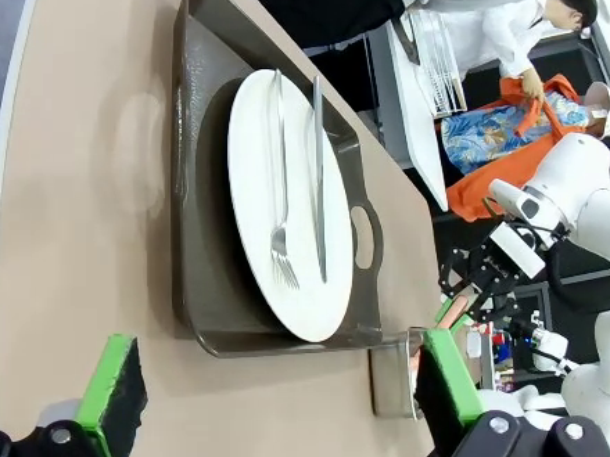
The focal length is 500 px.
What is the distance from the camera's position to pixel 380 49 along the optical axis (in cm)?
144.7

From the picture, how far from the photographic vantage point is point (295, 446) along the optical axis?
0.428m

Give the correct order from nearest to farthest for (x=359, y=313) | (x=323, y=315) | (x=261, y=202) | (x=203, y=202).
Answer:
(x=203, y=202)
(x=261, y=202)
(x=323, y=315)
(x=359, y=313)

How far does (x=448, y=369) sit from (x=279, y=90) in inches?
15.19

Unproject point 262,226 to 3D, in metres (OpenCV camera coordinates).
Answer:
(-0.034, -0.002, 0.404)

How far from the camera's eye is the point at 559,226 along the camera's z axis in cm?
63.3

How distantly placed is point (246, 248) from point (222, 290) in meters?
0.035

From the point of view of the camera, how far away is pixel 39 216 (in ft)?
0.745

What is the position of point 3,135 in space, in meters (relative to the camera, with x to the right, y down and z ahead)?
(-0.149, -0.045, 0.214)

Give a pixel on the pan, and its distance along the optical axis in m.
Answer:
[391, 375], 0.621 m

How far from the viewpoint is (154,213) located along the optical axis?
312 mm

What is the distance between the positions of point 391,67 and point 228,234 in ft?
3.908

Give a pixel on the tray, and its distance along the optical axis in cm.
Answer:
(193,114), 35.4 cm

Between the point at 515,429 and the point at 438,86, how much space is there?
1812 millimetres

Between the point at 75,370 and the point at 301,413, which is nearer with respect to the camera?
the point at 75,370

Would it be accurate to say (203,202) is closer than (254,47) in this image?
Yes

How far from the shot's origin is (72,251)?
0.244 meters

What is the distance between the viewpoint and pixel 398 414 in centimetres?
61.2

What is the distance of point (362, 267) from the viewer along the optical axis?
68.9 centimetres
